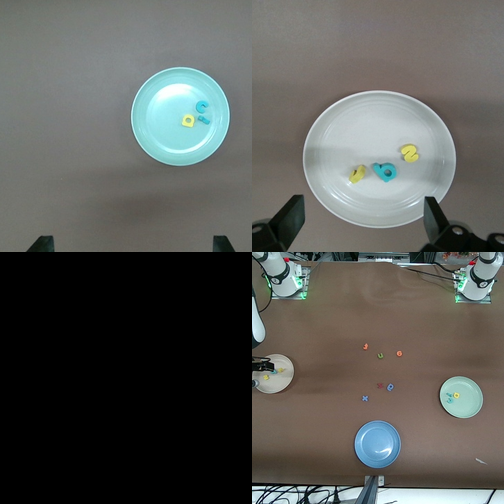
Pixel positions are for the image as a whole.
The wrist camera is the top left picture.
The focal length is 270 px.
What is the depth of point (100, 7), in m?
0.539
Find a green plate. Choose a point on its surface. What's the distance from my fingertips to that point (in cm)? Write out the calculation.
Where the fingertips would meet: pixel (134, 241), depth: about 16.4 cm
Green plate: pixel (160, 98), depth: about 55.2 cm
Forward = object depth - fingertip depth = 55.2 - 16.4 = 38.8 cm
Right of the fingertips: about 2.9 cm
Down from the fingertips: about -14.8 cm
Straight-line distance = sqrt(forward^2 + right^2 + down^2) = sqrt(38.8^2 + 2.9^2 + (-14.8)^2) = 41.6 cm
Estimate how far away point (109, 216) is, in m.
0.587
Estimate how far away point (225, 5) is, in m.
0.538
